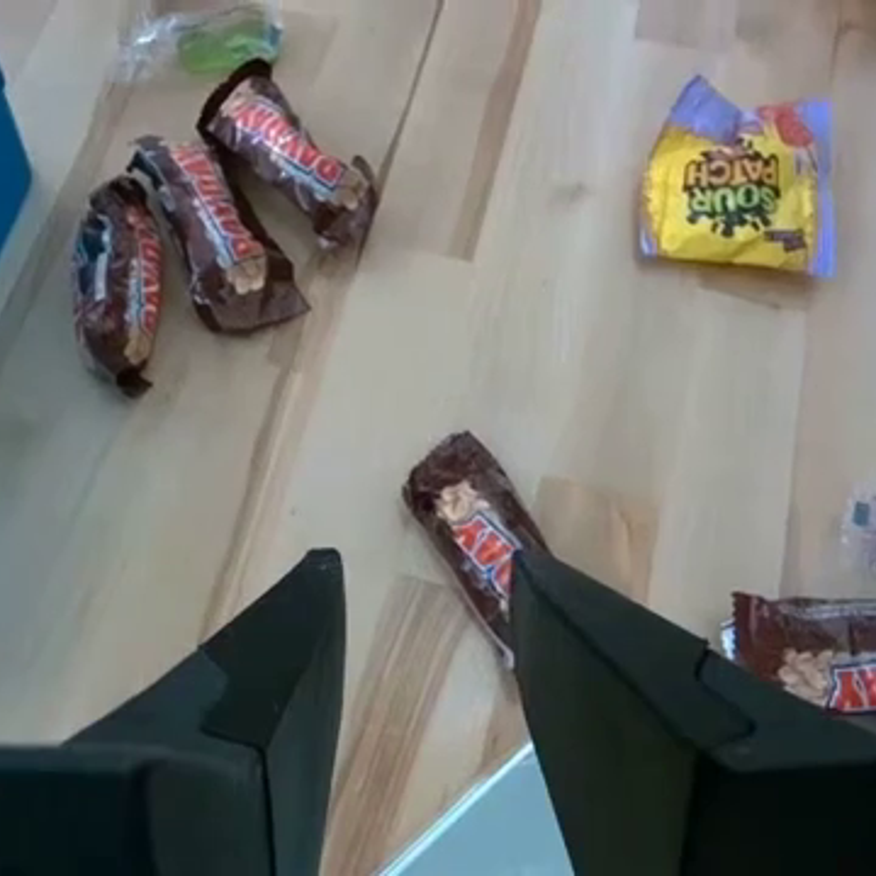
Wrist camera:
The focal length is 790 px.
**Question:** Does the packet seen at (736, 181) have a width larger than 30 mm? Answer yes or no.
**Answer:** yes

**Question:** Guess how far the packet seen at (736, 181) is from the lens. Measure in mm.
**Answer:** 303 mm

